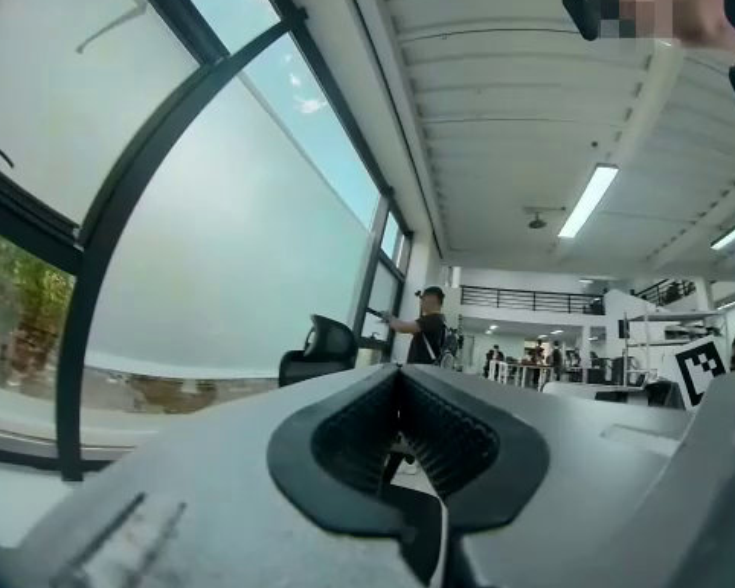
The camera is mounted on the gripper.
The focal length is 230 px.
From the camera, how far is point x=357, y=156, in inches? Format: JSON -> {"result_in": 65.0}
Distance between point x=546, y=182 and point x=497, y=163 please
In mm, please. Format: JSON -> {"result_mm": 595}
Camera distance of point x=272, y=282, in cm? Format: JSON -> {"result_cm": 112.3}
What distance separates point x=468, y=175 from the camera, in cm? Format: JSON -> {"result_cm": 200.2}
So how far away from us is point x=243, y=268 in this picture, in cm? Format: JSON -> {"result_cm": 95.8}
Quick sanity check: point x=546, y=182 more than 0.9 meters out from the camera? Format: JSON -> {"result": true}
